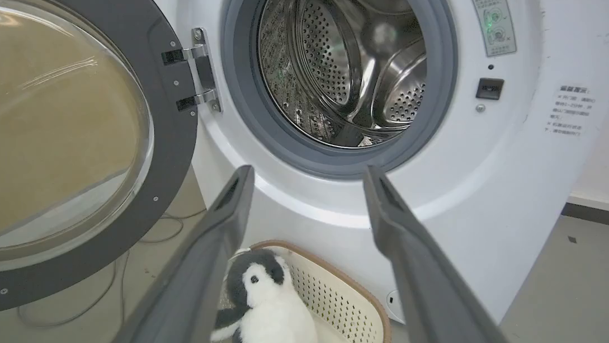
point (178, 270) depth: 6.8cm
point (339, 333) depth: 53.8cm
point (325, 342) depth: 53.5cm
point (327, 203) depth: 48.0cm
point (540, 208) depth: 29.9cm
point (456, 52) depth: 27.8cm
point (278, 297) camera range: 46.8cm
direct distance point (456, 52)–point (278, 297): 43.4cm
